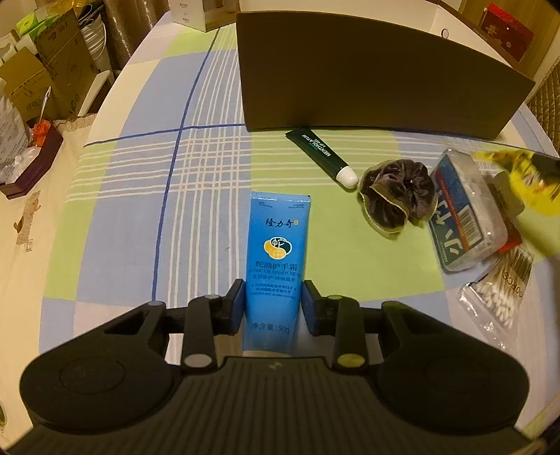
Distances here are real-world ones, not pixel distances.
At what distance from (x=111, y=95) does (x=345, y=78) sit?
0.981ft

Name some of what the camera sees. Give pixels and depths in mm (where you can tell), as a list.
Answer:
- dark scrunchie (395, 195): 168 mm
- red box (507, 27)
- dark tray (34, 166)
- brown box (368, 77): 185 mm
- green tube (320, 154): 216 mm
- clear cotton-swab case (461, 213)

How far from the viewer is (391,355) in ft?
0.192

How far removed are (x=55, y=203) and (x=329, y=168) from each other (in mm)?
686

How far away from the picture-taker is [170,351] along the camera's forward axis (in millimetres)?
144

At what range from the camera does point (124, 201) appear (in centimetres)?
20.2

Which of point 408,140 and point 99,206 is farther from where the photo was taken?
point 408,140

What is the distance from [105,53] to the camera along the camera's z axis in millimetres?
946

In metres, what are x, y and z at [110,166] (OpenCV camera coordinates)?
(-0.166, -0.057, 0.220)

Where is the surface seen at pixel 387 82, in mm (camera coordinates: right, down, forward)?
(98, -123, 189)

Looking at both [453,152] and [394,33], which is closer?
[394,33]

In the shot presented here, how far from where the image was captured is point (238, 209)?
0.657 feet

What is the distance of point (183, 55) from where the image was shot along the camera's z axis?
1.018 feet

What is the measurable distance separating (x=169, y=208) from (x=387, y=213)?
0.558ft

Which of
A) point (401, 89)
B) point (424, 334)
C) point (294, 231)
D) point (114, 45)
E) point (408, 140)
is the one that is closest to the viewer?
point (424, 334)

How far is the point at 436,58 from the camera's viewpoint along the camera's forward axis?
15.8 cm

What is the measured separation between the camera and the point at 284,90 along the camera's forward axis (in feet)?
0.648

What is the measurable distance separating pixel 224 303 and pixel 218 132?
18.4 cm
